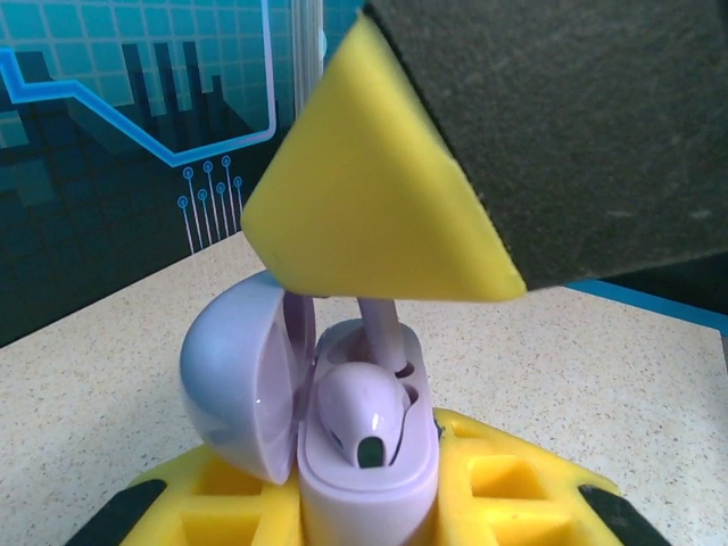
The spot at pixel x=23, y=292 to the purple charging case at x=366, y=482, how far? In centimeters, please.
approximately 59 cm
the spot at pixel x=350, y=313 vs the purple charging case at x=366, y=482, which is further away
the spot at pixel x=350, y=313
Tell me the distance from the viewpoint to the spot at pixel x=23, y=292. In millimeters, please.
approximately 498 mm
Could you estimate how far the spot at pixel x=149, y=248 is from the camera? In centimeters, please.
approximately 62 cm
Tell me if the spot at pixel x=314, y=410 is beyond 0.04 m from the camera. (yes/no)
yes
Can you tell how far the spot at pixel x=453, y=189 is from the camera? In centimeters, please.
approximately 5 cm
